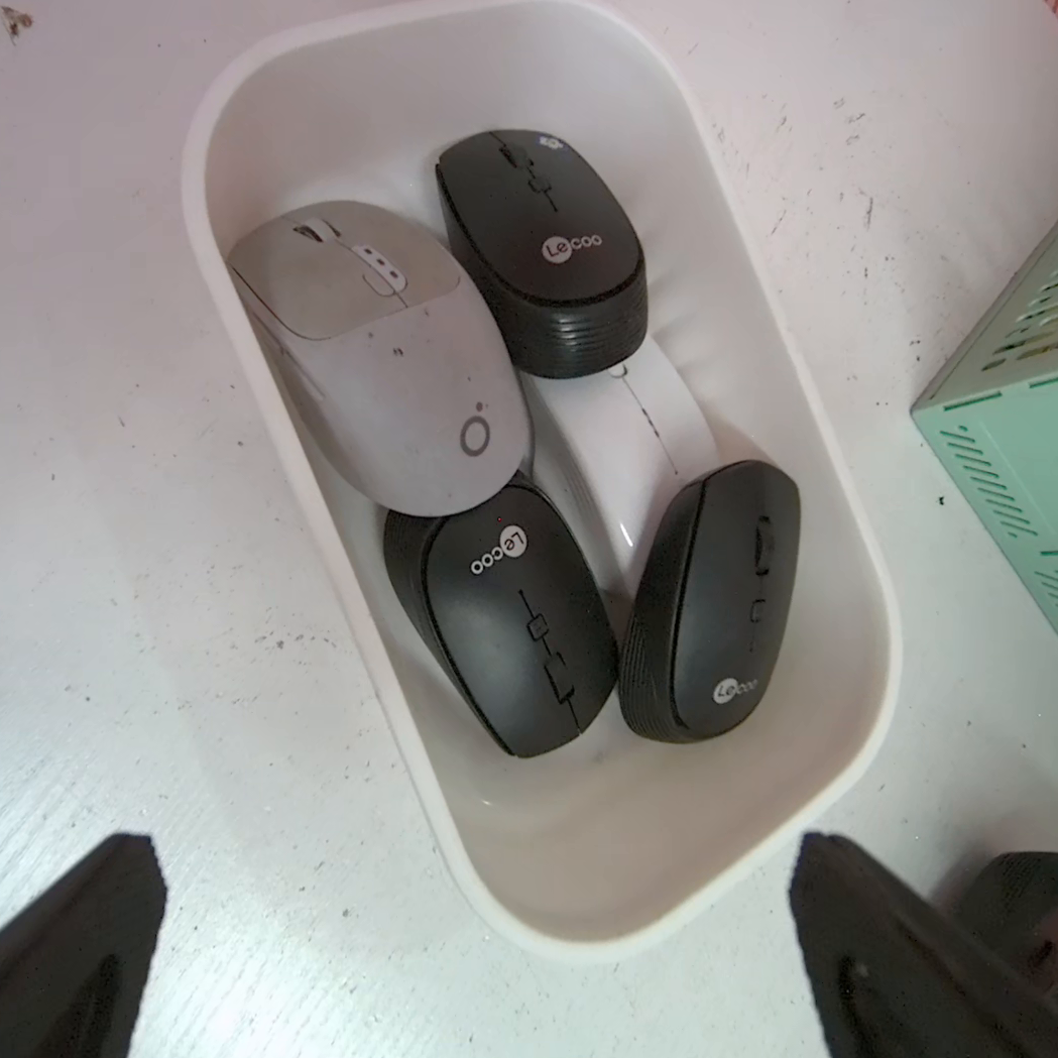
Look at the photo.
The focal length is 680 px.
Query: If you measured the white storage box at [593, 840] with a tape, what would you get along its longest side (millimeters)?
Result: About 251 millimeters.
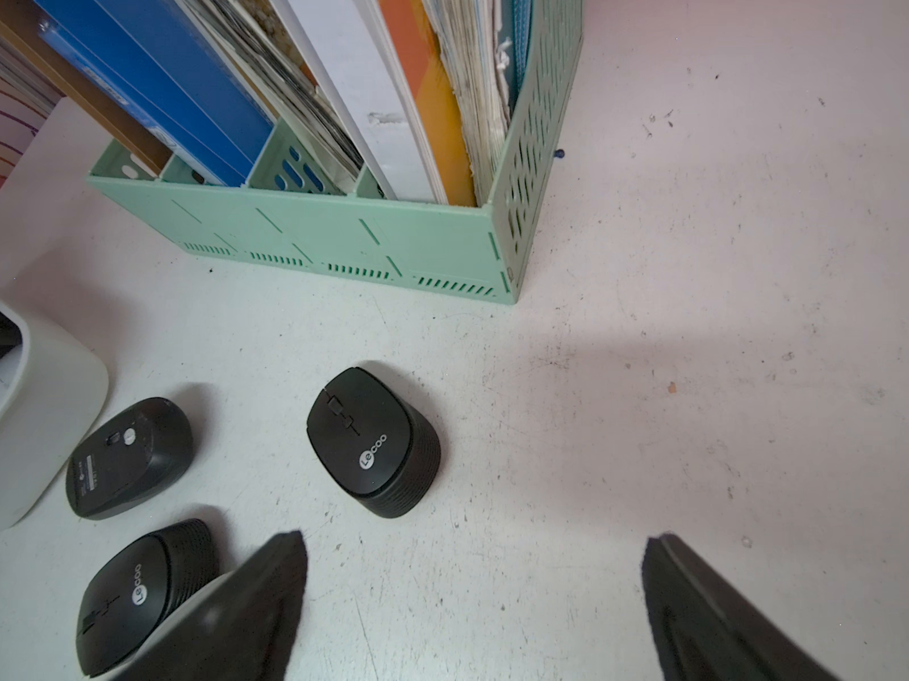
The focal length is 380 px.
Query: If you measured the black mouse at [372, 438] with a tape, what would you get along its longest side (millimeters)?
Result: About 91 millimeters.
